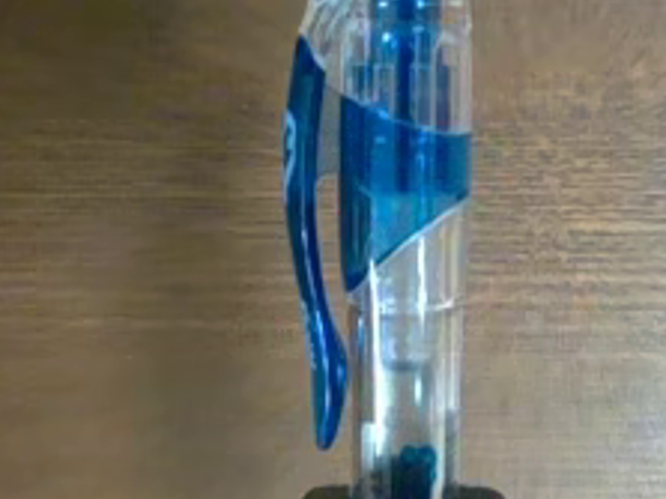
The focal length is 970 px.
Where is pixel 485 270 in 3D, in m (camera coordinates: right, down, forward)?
(0.023, 0.003, 0.145)

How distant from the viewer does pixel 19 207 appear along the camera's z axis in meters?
0.155

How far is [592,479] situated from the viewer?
5.93 inches

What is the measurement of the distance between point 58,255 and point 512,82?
0.075 meters

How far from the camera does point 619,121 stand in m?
0.137

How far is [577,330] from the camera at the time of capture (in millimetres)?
145

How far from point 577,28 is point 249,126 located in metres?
0.050

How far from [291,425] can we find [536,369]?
0.130 ft

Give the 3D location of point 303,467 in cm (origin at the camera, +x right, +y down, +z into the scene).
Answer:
(-0.4, 3.4, 15.8)

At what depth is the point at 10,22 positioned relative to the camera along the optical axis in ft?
0.486

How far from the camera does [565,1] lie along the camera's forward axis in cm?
13.4

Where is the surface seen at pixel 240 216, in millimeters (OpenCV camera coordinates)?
(-14, -5, 150)

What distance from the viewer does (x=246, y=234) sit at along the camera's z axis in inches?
5.91

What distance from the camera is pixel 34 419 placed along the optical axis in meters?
0.164

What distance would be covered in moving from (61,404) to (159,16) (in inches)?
2.55

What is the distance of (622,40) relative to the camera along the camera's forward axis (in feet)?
0.439
